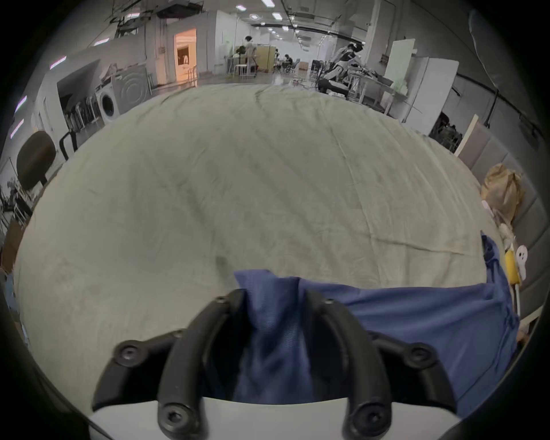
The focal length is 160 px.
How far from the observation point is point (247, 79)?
3.349m

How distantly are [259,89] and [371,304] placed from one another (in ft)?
2.126

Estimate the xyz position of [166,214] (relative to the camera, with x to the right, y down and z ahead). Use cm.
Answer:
(-9.9, -0.5, 12.7)

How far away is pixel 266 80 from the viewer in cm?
332.6

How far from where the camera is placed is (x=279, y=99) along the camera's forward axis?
1.198ft

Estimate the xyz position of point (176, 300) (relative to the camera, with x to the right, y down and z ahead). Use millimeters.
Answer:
(-67, 54, 88)

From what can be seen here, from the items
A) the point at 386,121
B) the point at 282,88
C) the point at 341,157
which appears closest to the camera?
the point at 341,157

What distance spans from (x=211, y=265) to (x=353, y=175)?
0.185m

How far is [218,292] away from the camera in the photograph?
0.097 m

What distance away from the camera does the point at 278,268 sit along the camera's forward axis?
0.109m

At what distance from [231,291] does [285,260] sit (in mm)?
43

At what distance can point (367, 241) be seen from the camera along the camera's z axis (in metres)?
0.130

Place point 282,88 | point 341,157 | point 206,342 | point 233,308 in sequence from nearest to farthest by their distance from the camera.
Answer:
point 206,342 < point 233,308 < point 341,157 < point 282,88

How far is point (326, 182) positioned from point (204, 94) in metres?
0.528

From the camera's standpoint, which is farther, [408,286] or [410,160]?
[410,160]

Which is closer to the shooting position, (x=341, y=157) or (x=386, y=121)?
(x=341, y=157)

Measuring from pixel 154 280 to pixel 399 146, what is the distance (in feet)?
1.611

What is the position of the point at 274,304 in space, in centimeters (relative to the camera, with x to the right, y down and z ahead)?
(0.0, 5.2, 9.3)

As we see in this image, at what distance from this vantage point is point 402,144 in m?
0.313

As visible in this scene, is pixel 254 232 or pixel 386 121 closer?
pixel 254 232

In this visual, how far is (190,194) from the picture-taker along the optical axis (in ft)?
0.467

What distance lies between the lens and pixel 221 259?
110 millimetres

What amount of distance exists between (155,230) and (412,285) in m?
0.234
